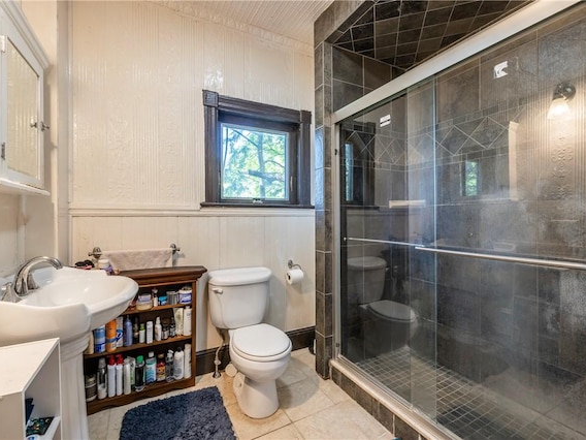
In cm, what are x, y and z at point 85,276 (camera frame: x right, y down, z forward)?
(-99, 27, 129)

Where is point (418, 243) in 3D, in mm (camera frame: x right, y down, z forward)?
(849, 157, 1857)

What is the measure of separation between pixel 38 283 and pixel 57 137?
757mm

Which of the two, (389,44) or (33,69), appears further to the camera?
(389,44)

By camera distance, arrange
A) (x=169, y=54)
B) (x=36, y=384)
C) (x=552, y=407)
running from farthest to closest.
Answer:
1. (x=169, y=54)
2. (x=552, y=407)
3. (x=36, y=384)

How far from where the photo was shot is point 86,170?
1605 millimetres

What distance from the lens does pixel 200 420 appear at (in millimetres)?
1444

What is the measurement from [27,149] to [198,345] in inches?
57.3

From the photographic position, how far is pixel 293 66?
220cm

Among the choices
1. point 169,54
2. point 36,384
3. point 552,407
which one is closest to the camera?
point 36,384

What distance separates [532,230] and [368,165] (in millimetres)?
1037

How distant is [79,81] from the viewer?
5.20ft

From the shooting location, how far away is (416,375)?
1.63 metres

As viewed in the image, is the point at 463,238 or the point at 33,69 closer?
the point at 33,69

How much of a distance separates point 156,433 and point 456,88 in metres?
2.63

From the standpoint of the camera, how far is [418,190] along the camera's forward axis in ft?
6.36

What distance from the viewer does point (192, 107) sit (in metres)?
1.86

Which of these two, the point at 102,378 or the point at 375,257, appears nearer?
the point at 102,378

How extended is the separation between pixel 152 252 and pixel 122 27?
141 cm

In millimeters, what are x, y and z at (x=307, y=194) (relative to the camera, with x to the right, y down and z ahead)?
(123, -209, 2259)

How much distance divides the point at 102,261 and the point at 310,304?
1.52 meters

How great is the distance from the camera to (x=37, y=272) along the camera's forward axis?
4.11ft

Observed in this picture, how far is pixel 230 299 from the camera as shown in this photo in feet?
5.80
